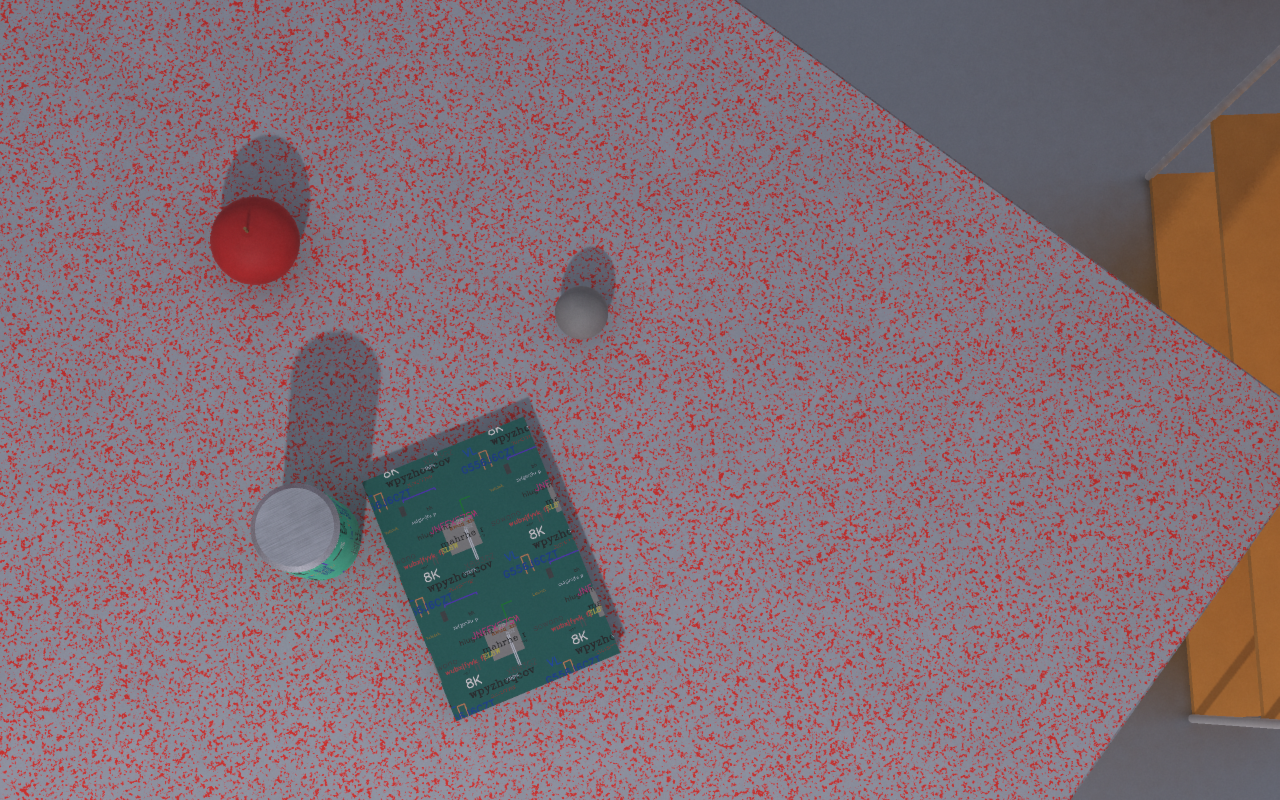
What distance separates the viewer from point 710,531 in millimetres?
1520

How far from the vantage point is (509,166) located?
1.56 m

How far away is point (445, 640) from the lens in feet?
4.88

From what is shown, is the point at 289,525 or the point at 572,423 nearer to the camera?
the point at 289,525

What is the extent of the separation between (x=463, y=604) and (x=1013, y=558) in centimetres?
43.9

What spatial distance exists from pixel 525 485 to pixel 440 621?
12.6cm

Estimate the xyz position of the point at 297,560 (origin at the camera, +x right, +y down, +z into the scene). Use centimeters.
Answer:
(-25.1, 11.8, 139.1)

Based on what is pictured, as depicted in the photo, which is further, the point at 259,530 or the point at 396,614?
the point at 396,614

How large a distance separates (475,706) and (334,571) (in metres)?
0.15

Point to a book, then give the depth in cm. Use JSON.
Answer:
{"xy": [490, 568], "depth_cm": 149.7}

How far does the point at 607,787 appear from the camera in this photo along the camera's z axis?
4.887 ft

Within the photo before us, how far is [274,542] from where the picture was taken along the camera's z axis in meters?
1.39

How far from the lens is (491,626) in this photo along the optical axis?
149.0 centimetres

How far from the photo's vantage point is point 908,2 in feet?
8.42

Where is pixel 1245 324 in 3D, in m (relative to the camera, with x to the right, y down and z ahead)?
(0.709, -0.088, 2.224)

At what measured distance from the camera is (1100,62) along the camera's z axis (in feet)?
8.39

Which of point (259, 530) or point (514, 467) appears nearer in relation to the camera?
point (259, 530)

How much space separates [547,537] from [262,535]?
0.756ft
